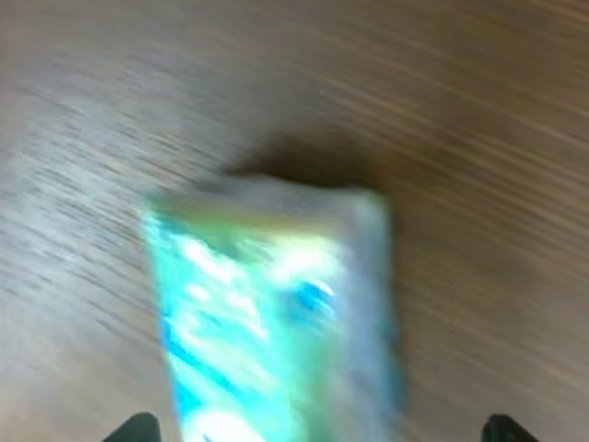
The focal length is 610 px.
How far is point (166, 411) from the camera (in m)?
0.193
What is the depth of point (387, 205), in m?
0.132
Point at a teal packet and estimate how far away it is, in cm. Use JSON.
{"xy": [268, 246], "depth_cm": 11.1}
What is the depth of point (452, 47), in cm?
11.4
